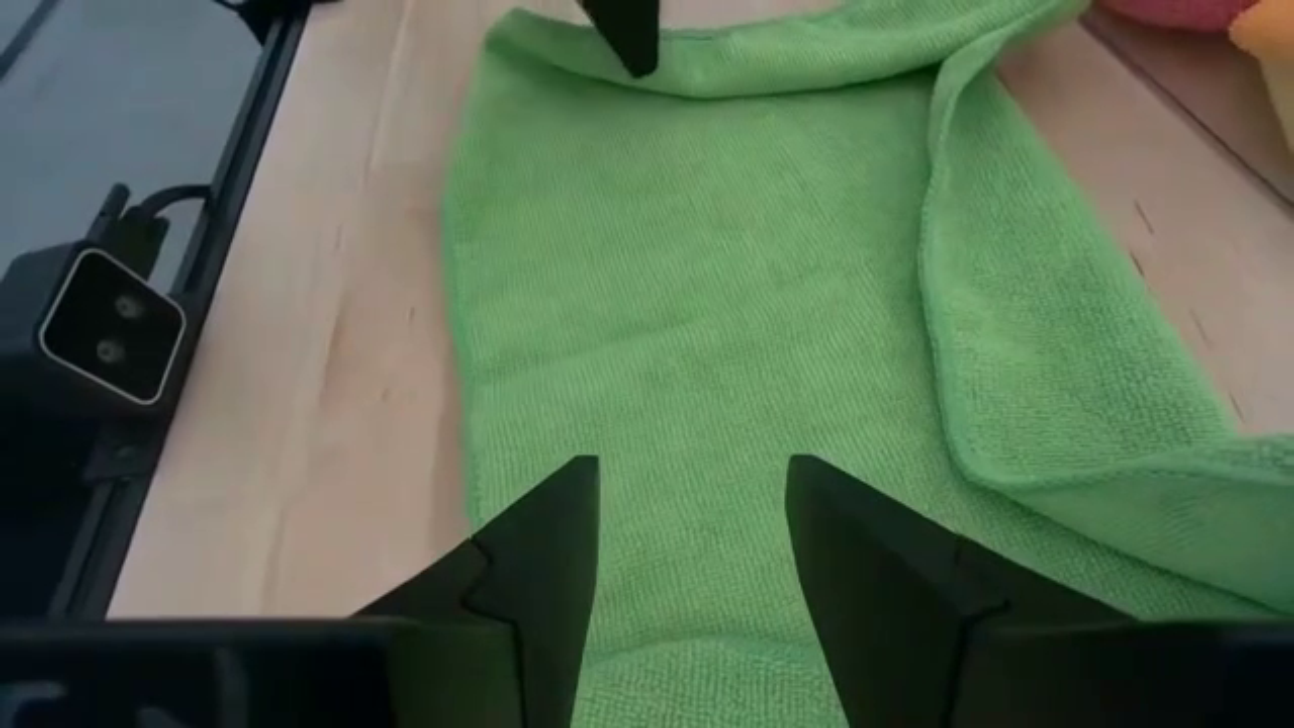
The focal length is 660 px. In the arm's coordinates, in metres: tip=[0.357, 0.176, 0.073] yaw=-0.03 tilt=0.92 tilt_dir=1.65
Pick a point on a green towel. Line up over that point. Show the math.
Green towel: pixel (783, 261)
Going straight down, the gripper lands at: (725, 601)
Gap right in the image: about 0.029 m
Gap up in the image: about 0.119 m
Image right, in the arm's axes = (cos(yaw), sin(yaw)) = (cos(-0.03), sin(-0.03)) = (1.000, -0.030)
Image up, in the arm's axes = (-sin(yaw), cos(yaw)) = (0.030, 1.000)
Move = gap right * image right + gap up * image up = 0.029 * (1.000, -0.030) + 0.119 * (0.030, 1.000) = (0.033, 0.118) m
Target = tip + move = (0.357, 0.176) + (0.033, 0.118) = (0.390, 0.294) m
Distance to move = sqrt(0.033^2 + 0.118^2) = 0.123 m
Lined up before moving (within 0.02 m)? 0.123 >= 0.02, so no
